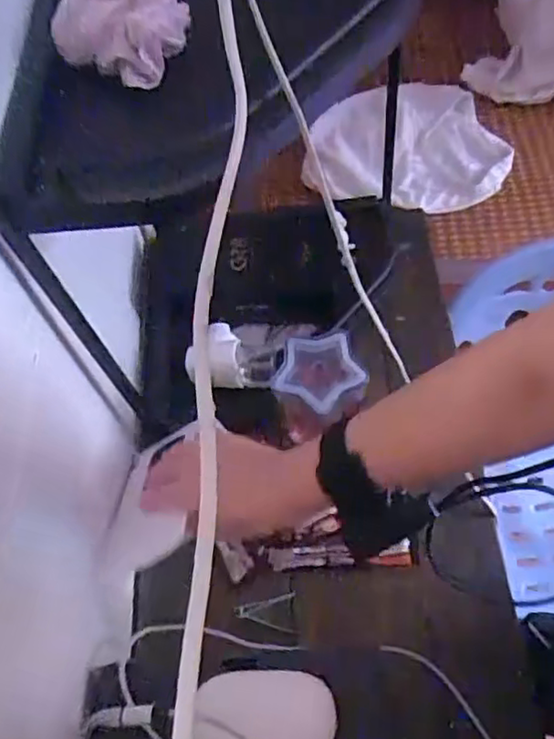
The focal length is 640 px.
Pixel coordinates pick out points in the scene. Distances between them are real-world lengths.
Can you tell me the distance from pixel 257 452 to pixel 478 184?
831 millimetres

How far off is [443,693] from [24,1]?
639mm

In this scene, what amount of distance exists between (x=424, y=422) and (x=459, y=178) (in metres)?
0.864

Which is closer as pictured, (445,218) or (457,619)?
(457,619)

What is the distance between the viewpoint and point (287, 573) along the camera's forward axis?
1.985 feet

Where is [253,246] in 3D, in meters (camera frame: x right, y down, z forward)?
(-0.025, -0.130, 0.678)

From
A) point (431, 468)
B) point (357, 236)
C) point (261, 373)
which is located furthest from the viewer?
point (357, 236)

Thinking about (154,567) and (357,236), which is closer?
(154,567)

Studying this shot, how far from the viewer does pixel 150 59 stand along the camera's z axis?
1.381 feet

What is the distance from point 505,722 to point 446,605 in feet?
0.330

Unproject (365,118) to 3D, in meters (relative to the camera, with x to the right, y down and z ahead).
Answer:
(0.165, -0.470, 1.193)

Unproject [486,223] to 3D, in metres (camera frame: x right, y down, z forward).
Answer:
(0.378, -0.262, 1.149)

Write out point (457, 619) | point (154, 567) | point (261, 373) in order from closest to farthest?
point (154, 567) → point (457, 619) → point (261, 373)

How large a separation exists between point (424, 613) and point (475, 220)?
75.8 cm

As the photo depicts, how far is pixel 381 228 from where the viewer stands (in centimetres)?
77.5

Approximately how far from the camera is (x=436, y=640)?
57.9 cm

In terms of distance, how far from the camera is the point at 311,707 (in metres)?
0.432

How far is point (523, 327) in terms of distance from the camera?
1.117 ft

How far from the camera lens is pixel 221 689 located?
437 millimetres

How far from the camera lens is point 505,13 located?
112.7cm

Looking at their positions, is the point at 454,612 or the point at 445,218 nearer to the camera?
the point at 454,612

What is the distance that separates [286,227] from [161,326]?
0.597ft

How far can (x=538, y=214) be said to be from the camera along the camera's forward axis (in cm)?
123.6
